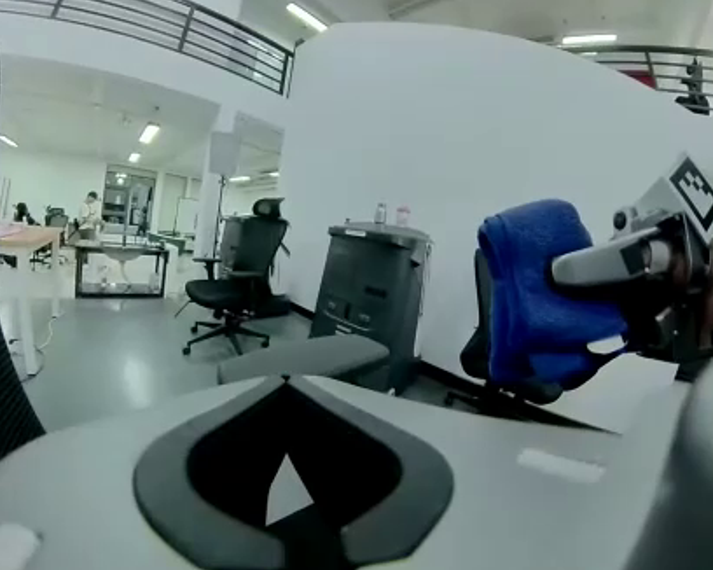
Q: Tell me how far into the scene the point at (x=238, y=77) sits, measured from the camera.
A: around 7.8 ft
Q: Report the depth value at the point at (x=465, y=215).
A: around 6.2 ft
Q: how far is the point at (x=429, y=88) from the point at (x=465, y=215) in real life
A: around 3.7 ft
